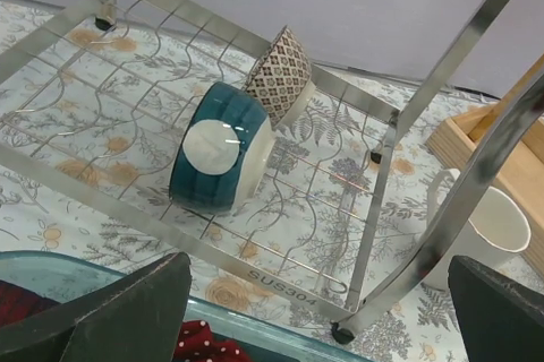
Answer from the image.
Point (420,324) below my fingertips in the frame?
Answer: Yes.
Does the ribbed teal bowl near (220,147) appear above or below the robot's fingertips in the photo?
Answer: Above.
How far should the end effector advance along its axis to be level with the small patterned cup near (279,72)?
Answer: Approximately 28.7 centimeters.
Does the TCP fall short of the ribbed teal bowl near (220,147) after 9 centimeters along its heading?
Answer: Yes.
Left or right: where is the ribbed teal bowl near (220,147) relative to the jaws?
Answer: Left.
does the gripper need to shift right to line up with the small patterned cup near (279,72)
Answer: No.
